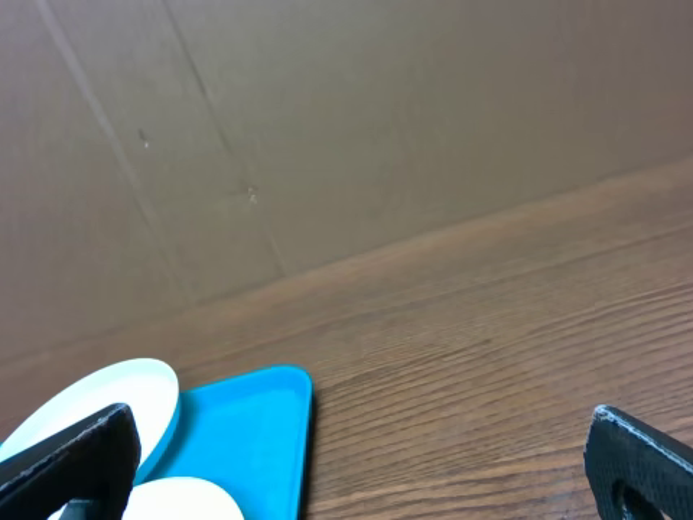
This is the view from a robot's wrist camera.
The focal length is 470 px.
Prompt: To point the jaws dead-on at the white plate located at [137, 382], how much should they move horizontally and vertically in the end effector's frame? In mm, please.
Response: left 223 mm / down 234 mm

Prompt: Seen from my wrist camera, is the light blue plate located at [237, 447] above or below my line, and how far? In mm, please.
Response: down 223 mm

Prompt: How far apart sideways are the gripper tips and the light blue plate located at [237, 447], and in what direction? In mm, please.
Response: left 100 mm

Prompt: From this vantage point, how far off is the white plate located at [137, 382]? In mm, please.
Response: 464 mm

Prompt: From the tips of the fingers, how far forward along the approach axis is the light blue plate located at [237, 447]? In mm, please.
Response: 206 mm

